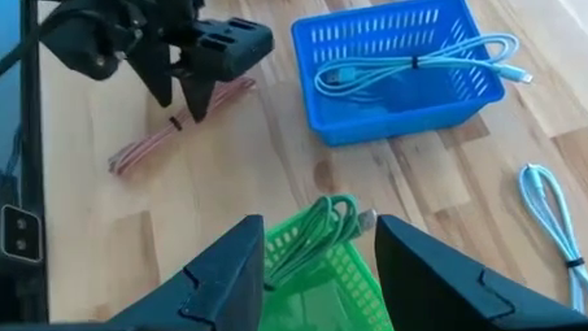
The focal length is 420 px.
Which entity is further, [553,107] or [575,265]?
[553,107]

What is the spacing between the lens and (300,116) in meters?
0.402

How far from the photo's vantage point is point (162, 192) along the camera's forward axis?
0.382 m

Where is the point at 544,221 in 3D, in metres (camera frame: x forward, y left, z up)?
(0.338, -0.200, -0.045)

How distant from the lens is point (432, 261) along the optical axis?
7.7cm

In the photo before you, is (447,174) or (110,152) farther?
(110,152)

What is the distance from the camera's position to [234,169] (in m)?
0.385

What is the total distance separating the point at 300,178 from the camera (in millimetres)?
376

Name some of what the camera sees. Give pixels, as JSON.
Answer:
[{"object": "green cable", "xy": [310, 230]}, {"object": "pale blue cable", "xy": [414, 64]}]

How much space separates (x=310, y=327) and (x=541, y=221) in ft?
0.661

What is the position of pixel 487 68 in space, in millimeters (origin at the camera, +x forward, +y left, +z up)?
(334, -153, 77)

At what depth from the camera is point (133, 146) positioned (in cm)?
39.3

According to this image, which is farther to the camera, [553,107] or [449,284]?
[553,107]

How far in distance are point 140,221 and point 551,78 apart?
1.316 feet

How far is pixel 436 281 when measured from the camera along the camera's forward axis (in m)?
0.072

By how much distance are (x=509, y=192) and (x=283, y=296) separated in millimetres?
207

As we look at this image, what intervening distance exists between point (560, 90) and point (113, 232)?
1.405ft

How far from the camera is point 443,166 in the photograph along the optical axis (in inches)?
14.55
